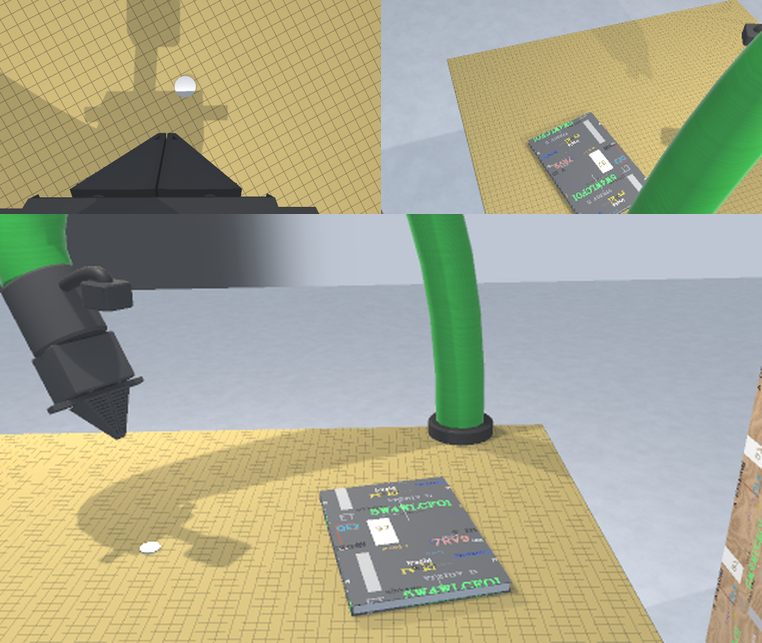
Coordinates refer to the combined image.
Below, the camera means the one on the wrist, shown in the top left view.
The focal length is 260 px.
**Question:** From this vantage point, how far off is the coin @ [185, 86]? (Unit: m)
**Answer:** 0.241

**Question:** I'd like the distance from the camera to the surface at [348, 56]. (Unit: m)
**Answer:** 0.252

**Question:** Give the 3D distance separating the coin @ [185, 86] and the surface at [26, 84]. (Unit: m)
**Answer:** 0.143

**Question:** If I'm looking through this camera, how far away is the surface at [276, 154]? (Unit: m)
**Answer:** 0.251

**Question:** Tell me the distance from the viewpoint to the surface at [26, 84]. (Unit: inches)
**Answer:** 9.3

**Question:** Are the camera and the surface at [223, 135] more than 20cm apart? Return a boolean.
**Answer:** True

